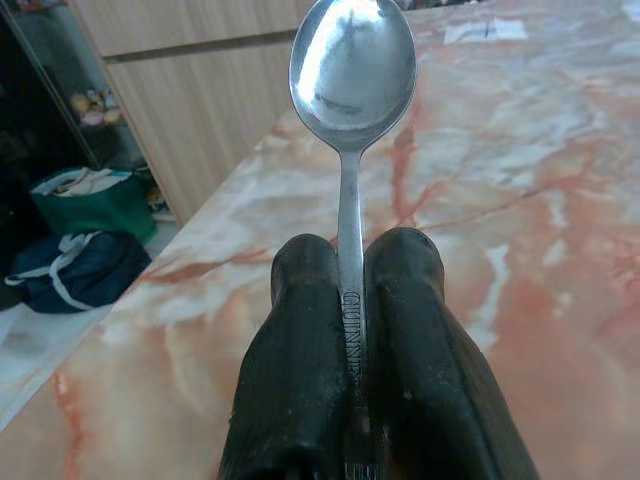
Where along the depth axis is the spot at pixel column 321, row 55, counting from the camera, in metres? 0.128m
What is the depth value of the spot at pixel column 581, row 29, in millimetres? 517mm
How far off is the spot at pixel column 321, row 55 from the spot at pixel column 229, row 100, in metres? 0.957m
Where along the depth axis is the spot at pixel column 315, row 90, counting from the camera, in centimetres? 12.9cm
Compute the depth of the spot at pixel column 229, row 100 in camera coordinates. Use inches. 39.7in
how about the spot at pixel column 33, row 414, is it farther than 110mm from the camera Yes
